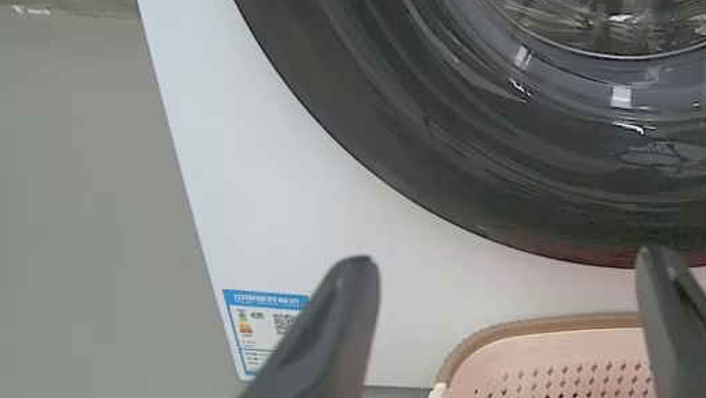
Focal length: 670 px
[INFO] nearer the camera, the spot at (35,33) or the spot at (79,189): the spot at (79,189)
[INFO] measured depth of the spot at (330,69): 14.6 inches
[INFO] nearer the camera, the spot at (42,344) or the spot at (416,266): the spot at (416,266)
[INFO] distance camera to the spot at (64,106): 35.6 inches
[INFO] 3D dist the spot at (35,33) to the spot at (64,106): 8.0 inches
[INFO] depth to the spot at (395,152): 15.8 inches
